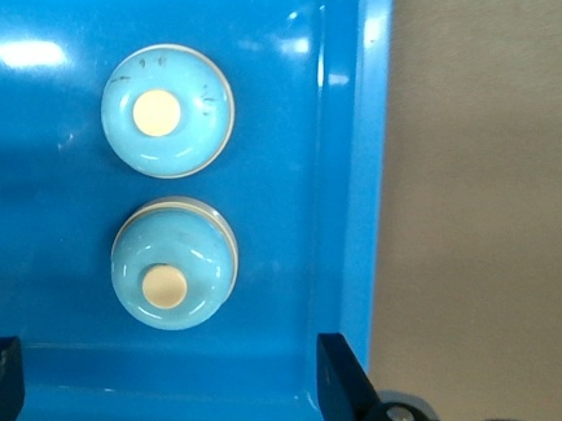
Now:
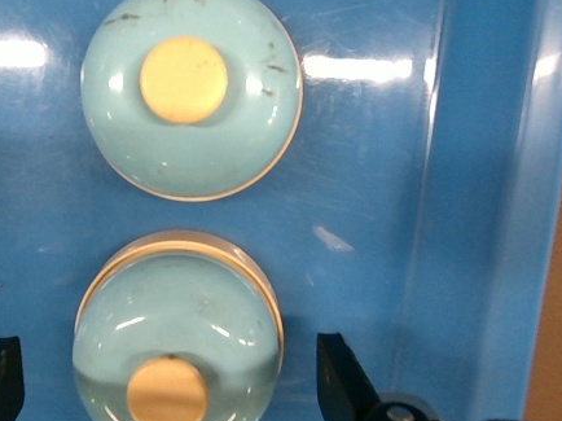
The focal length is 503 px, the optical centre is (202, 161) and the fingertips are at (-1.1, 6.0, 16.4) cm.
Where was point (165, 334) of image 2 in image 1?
[161, 253]
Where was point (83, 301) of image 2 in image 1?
[114, 243]
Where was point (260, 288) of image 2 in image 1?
[218, 225]
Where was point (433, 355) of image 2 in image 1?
[328, 272]
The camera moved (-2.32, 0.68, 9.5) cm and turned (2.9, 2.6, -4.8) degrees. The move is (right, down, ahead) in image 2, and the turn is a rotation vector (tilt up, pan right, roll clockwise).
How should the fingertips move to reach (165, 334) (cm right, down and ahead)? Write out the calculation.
Match in image 1: (161, 253)
Lens distortion: small
With the camera's turn undone = (161, 253) rotated by (-2.9, -2.6, 4.8) degrees = (129, 275)
Parallax in y = 275 − 334 = -59 px
Pixels from centre = 275 − 161 = 114 px
Depth = (focal length × move down − pixels from centre × move ahead) / parallax = (503 × 0.68 − 114 × 9.5) / (-59) = (342.04 − 1083) / (-59) = -740.96 / (-59) = 12.6 cm
Right of the camera = (x − centre x) × depth / focal length = (165 − 202) × 12.6 / 503 = -0.9 cm
Down from the camera = (y − centre y) × depth / focal length = (334 − 161) × 12.6 / 503 = 4.3 cm
From the fingertips = (right, down, depth) − fingertips = (-0.9, 4.3, 12.6) − (-1.1, 6.0, 16.4) = (0.2, -1.7, -3.8) cm
Would closing now pinch that exact spot? no
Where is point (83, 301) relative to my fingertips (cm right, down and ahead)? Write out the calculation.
Match in image 1: (114, 243)
Lens distortion: small
With the camera's turn undone = (114, 243) rotated by (-2.9, -2.6, 4.8) degrees = (82, 261)
Parallax in y = 261 − 301 = -40 px
Pixels from centre = 261 − 161 = 100 px
Depth = (focal length × move down − pixels from centre × move ahead) / parallax = (503 × 0.68 − 100 × 9.5) / (-40) = (342.04 − 950) / (-40) = -607.96 / (-40) = 15.2 cm
Right of the camera = (x − centre x) × depth / focal length = (83 − 202) × 15.2 / 503 = -3.6 cm
Down from the camera = (y − centre y) × depth / focal length = (301 − 161) × 15.2 / 503 = 4.2 cm
From the fingertips = (right, down, depth) − fingertips = (-3.6, 4.2, 15.2) − (-1.1, 6.0, 16.4) = (-2.5, -1.8, -1.2) cm
Would closing now pinch that exact spot? no
